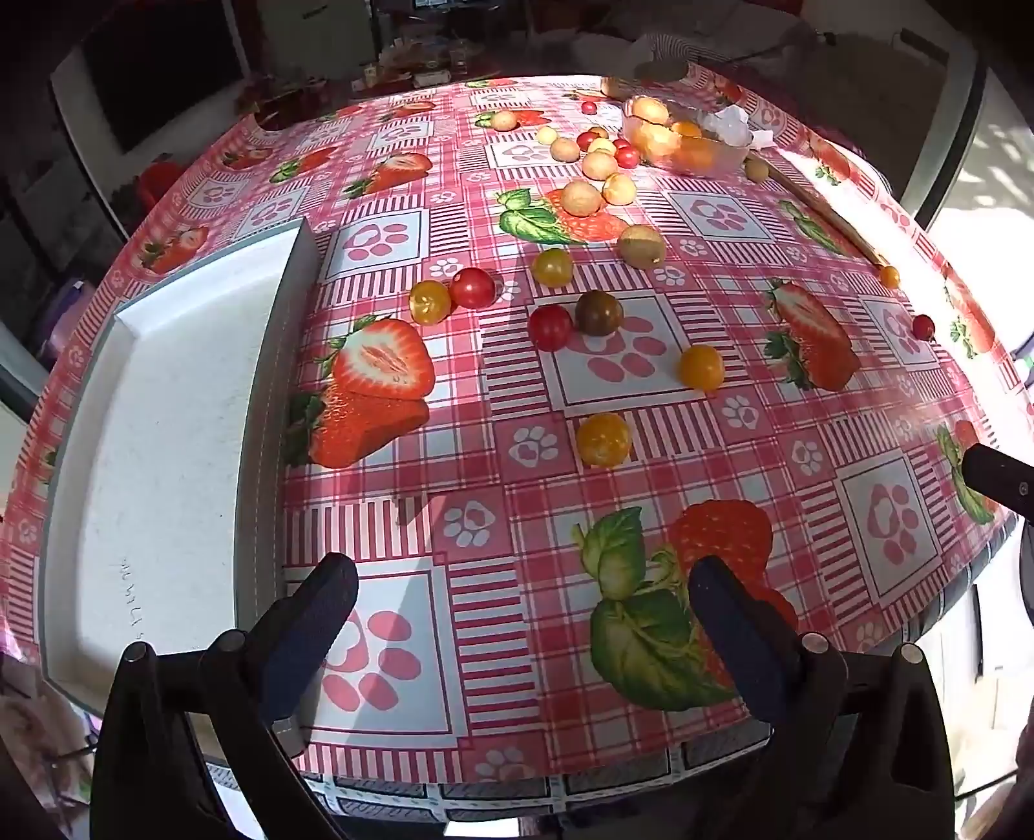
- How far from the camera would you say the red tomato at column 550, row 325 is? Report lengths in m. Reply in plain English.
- From the viewpoint of this photo, the red tomato at column 550, row 325 is 0.169 meters away.
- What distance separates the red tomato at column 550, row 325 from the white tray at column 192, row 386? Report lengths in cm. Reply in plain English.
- Going straight from the red tomato at column 550, row 325 to the white tray at column 192, row 386 covers 21.5 centimeters.
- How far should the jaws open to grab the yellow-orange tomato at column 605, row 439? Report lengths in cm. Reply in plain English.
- In reality, the yellow-orange tomato at column 605, row 439 is 2.1 centimeters wide.
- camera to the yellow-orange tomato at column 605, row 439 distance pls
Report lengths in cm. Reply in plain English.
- The yellow-orange tomato at column 605, row 439 sits 14.3 centimeters from the camera.
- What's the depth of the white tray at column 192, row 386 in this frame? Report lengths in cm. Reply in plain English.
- From where the picture was taken, the white tray at column 192, row 386 is about 18.1 centimeters away.
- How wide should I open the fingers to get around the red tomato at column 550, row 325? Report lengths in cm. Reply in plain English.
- A grasp on the red tomato at column 550, row 325 requires a jaw opening of about 2.0 centimeters.
